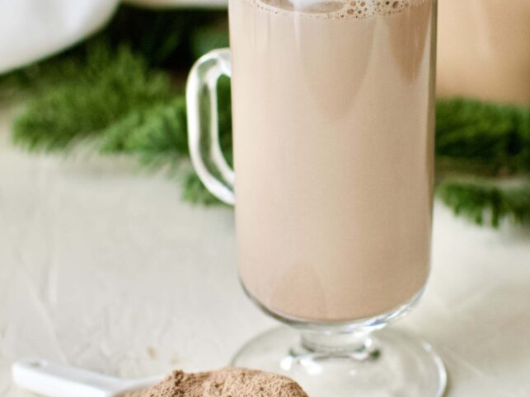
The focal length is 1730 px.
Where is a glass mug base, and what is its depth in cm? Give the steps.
Position in the image: (354, 374)
Edge pixels: (239, 350), (443, 395)
Apparent size = sqrt((443 - 239)^2 + (395 - 350)^2) = 209 px
Real size ≈ 6.9 cm
Depth = focal length * real size / apparent size = 1730 * 6.9 / 209 = 57.1 cm
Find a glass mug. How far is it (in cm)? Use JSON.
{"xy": [330, 158], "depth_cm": 52.4}
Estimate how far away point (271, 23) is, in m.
0.51
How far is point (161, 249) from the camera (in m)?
0.65
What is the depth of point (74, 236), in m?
0.66
